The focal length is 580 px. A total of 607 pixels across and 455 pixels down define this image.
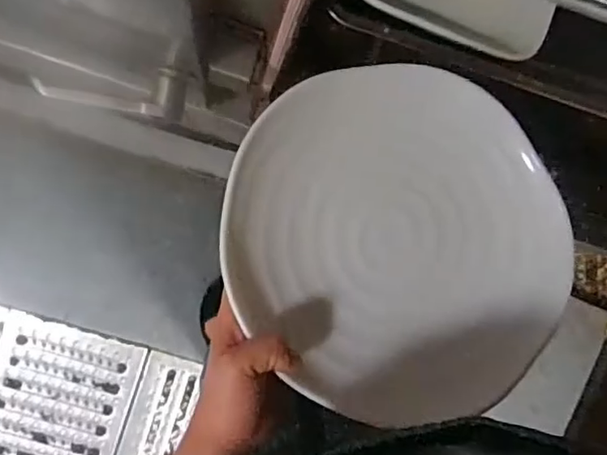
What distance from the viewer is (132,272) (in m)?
1.280

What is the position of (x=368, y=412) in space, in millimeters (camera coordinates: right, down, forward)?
(44, 123, 398)

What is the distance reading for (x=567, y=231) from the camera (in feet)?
1.388

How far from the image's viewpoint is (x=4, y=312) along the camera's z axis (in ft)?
3.882

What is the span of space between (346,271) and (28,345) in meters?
1.000

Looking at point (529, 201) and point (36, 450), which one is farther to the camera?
point (36, 450)

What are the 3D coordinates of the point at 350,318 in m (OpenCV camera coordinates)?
(0.034, 0.064, 0.417)

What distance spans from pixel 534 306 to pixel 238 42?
1.306 ft

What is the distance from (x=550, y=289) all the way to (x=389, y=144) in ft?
0.508

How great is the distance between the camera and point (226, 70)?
2.061 ft

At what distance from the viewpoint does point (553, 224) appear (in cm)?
42.6

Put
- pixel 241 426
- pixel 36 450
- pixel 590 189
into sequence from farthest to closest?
1. pixel 36 450
2. pixel 590 189
3. pixel 241 426

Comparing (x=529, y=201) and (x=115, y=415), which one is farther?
(x=115, y=415)

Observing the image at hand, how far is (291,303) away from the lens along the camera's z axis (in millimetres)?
405

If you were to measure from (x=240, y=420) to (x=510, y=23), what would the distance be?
45.4 centimetres

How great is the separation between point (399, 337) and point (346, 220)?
9.2cm

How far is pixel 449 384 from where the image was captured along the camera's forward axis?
1.359 feet

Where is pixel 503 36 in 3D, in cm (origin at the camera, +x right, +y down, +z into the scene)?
(20.2, -19.3, 57.5)

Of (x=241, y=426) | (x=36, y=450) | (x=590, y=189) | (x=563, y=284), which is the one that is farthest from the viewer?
(x=36, y=450)

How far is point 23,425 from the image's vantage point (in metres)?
1.210

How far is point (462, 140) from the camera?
44.0 centimetres

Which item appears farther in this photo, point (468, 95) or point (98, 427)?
point (98, 427)

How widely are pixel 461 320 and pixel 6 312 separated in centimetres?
105.5
